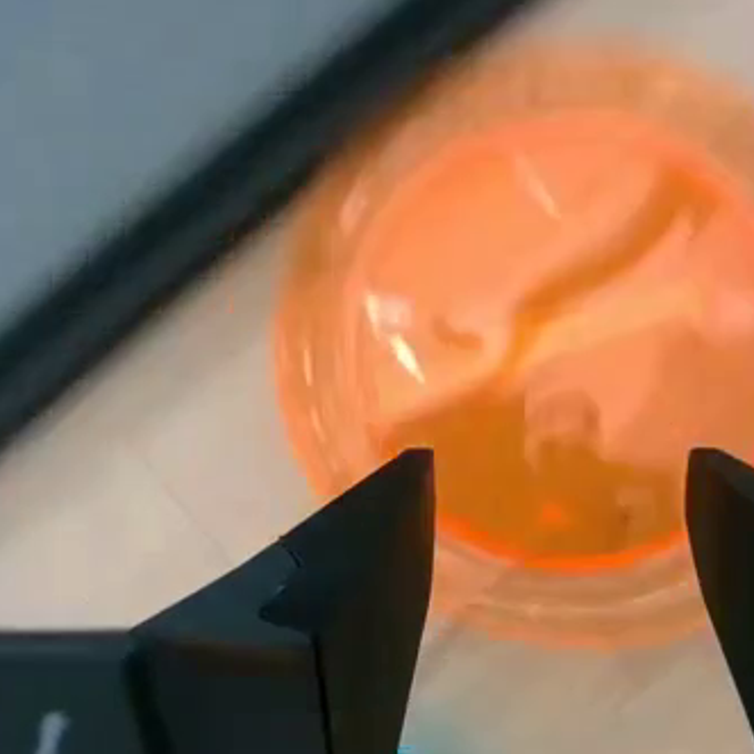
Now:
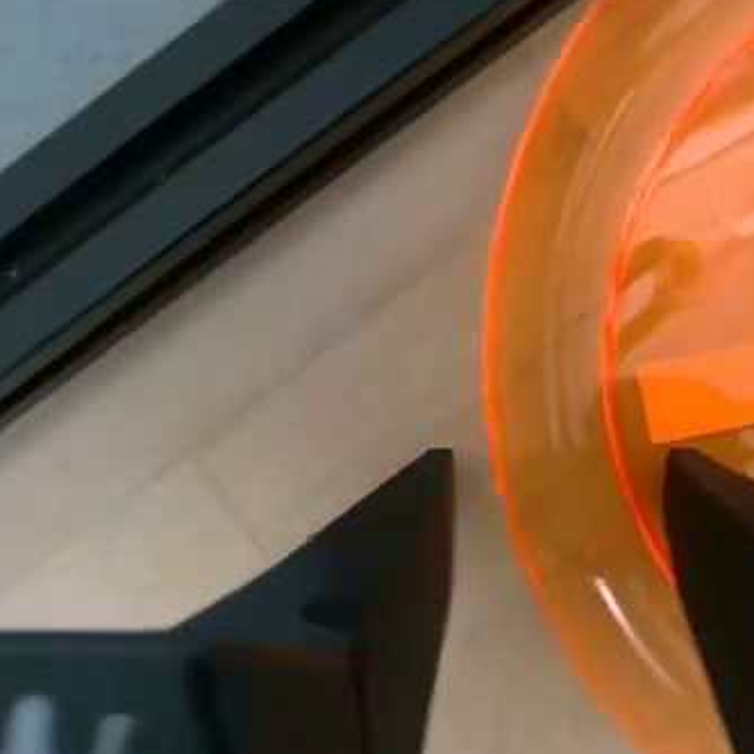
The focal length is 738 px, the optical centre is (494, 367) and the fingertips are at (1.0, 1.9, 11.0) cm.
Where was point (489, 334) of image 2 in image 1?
[271, 383]
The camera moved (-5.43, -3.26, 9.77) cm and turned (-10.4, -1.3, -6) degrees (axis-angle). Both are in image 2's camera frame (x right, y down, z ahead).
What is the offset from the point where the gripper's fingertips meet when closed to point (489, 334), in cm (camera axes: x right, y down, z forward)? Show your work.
In image 1: (271, 383)
Lens distortion: small
With the camera's turn undone = (271, 383) rotated by (10.4, 1.3, 6) degrees = (292, 226)
Disparity in x = 292 - 489 = -197 px
Pixels from centre = 292 - 494 = -202 px
Depth = (focal length × move right - pixels from centre × move ahead) / disparity = (738 × (-5.43) - (-202) × 9.77) / (-197) = (-4007.34 - (-1973.54)) / (-197) = -2033.8 / (-197) = 10.3 cm
Right of the camera = (x - centre x) × depth / focal length = (489 - 494) × 10.3 / 738 = -0.1 cm
Down from the camera = (y - centre y) × depth / focal length = (334 - 367) × 10.3 / 738 = -0.5 cm
From the fingertips = (right, down, depth) - fingertips = (-0.1, -0.5, 10.3) - (1.0, 1.9, 11.0) = (-1.1, -2.4, -0.7) cm
Between the fingers? no
